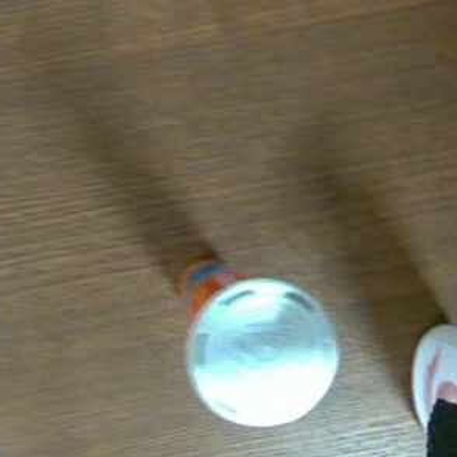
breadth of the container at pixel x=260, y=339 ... 3.4 cm
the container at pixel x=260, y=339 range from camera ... 11.4 cm
